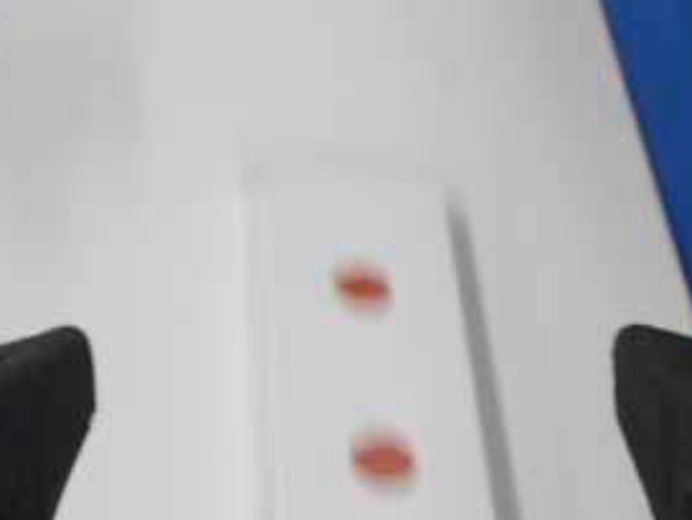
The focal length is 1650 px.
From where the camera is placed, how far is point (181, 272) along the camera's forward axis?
49.1 centimetres

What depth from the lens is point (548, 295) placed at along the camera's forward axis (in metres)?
0.511

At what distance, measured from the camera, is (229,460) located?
17.72 inches

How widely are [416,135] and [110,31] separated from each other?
0.108 metres

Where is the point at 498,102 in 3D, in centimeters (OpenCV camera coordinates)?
(5.2, -5.4, 56.4)

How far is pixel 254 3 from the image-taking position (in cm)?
57.2

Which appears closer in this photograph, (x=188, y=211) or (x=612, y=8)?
(x=188, y=211)

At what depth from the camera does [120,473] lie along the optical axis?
1.445ft

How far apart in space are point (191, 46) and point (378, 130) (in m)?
0.070

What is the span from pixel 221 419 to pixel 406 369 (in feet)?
0.175

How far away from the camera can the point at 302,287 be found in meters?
0.472

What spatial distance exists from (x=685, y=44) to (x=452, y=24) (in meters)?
0.090

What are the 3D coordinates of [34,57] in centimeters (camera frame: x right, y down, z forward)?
(-10.1, -6.6, 53.6)

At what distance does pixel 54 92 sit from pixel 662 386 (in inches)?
16.10

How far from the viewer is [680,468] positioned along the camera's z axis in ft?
0.455

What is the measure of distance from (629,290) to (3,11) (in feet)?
0.735

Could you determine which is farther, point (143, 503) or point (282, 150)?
point (282, 150)

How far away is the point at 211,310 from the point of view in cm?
48.4

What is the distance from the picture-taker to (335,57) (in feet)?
1.845

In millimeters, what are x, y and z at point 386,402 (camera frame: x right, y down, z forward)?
(11, 39, 447)
